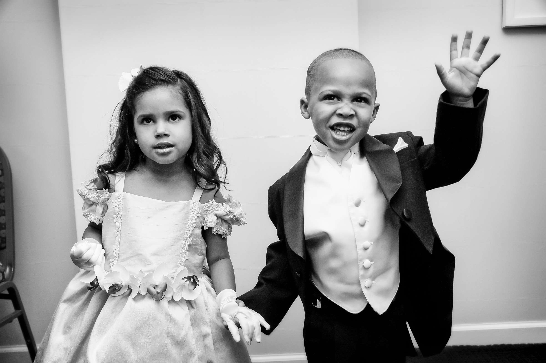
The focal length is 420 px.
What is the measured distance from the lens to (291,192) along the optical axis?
1.12 metres

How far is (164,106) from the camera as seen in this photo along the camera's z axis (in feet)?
3.76

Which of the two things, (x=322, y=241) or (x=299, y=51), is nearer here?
(x=322, y=241)

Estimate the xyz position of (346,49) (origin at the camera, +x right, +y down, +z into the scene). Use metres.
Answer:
(0.19, -0.34, 1.08)

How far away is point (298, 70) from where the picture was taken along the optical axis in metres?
1.73

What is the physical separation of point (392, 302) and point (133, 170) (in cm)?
84

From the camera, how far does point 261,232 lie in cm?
184

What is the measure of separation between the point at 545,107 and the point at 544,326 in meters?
1.03

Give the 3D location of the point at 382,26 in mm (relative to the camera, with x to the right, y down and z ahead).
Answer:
(489, -690, 1847)

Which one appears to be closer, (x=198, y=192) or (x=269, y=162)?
(x=198, y=192)

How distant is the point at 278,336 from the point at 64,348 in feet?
3.47

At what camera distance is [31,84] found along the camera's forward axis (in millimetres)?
1875

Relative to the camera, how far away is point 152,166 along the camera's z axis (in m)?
1.26

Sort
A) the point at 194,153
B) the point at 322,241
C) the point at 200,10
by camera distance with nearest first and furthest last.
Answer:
the point at 322,241 → the point at 194,153 → the point at 200,10

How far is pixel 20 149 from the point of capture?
75.6 inches

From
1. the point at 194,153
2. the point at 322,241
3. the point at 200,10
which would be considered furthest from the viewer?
the point at 200,10

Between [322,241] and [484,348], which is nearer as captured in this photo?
[322,241]

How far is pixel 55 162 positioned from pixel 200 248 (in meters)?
1.10

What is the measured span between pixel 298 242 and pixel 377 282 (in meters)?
0.22

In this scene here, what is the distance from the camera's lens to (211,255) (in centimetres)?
125

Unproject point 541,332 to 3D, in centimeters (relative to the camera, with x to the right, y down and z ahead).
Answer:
(127, 71, 196)

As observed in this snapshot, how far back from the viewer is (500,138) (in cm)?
192

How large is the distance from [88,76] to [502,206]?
6.36 feet
